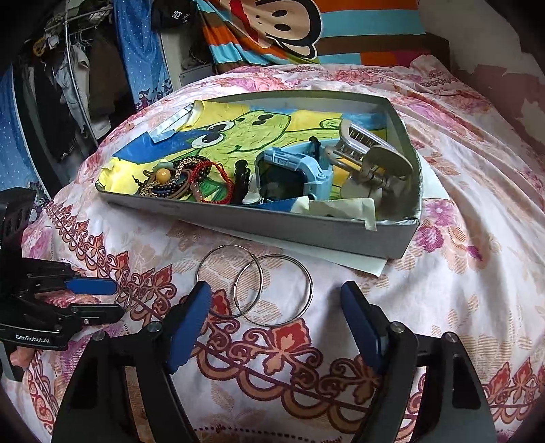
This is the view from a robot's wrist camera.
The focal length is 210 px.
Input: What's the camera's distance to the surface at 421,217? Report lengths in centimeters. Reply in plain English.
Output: 12.4 cm.
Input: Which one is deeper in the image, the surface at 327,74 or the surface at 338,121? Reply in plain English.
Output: The more distant is the surface at 327,74.
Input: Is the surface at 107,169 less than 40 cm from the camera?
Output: Yes.
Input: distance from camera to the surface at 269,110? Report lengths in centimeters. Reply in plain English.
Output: It's about 29.9 cm away.
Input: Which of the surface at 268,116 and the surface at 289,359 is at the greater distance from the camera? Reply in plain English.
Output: The surface at 268,116 sits farther back.
